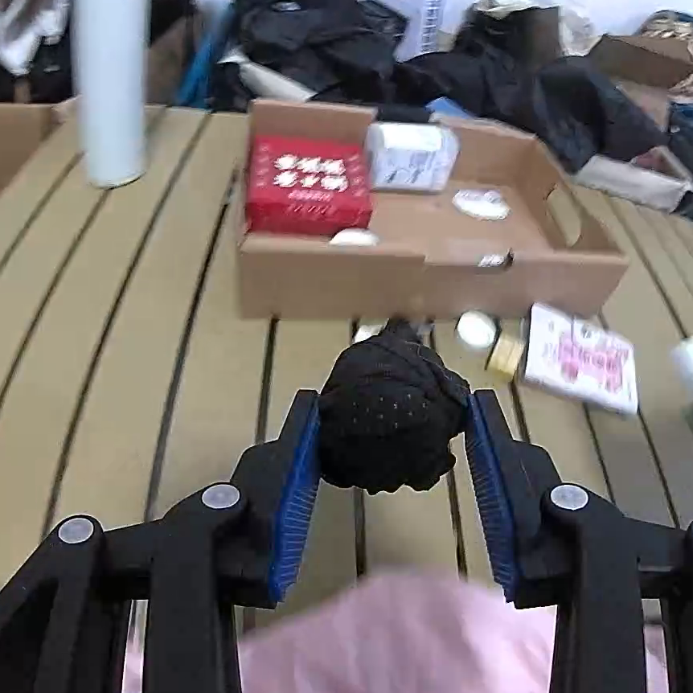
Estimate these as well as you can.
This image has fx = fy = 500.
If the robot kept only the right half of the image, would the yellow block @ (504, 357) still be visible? yes
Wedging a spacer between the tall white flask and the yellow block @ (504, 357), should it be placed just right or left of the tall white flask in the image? right
